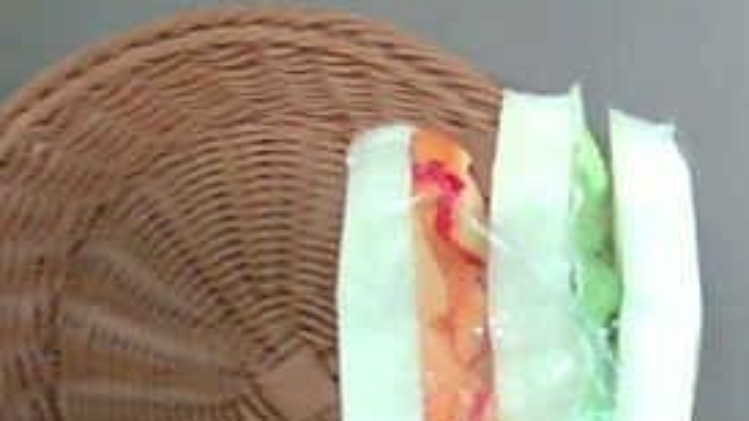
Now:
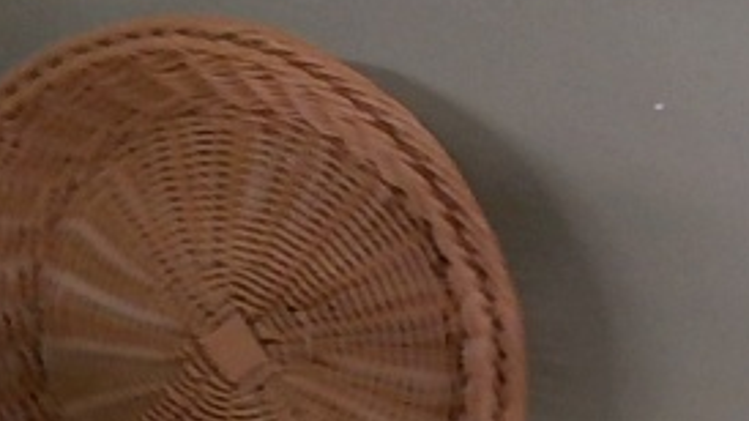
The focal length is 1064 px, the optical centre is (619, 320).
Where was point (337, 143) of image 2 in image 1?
hidden
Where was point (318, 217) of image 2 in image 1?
hidden
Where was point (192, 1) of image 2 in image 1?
out of view
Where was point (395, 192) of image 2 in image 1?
hidden
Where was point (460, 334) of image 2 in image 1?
hidden
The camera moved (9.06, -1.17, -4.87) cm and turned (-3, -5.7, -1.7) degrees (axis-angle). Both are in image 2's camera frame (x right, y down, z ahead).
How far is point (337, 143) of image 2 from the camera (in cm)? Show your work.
In image 1: hidden, so can't triangulate
Depth by eye ≈ 46.7 cm
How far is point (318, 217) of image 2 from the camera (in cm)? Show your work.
In image 1: hidden, so can't triangulate
Depth by eye ≈ 47.6 cm
